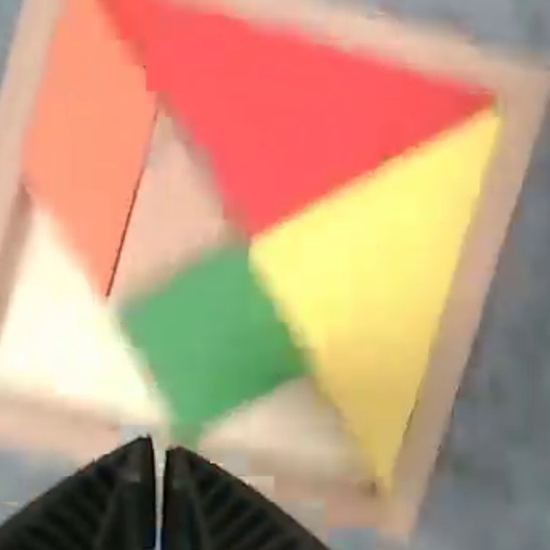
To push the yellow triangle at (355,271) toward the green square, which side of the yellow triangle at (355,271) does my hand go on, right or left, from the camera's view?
Right.
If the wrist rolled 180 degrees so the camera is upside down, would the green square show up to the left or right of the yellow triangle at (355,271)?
Right.
